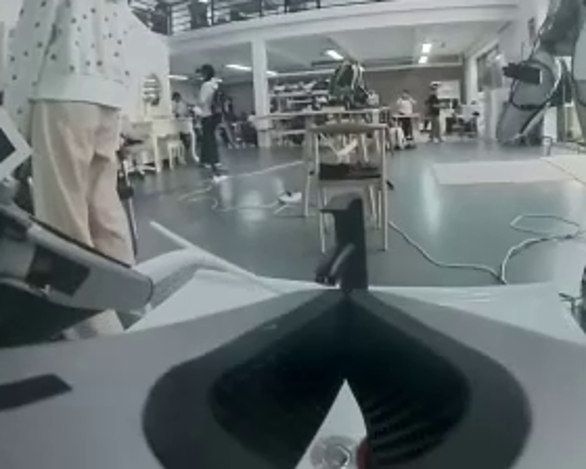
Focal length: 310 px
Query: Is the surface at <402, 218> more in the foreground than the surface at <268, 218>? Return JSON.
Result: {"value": true}
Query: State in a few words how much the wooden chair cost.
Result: Can't tell from the photo.
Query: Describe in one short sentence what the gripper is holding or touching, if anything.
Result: The gripper doesn't clearly appear to be holding anything, though a white surface lies just beyond it.
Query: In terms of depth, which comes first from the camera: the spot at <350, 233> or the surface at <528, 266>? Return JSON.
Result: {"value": "spot at <350, 233>"}
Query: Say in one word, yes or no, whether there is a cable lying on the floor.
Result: Yes
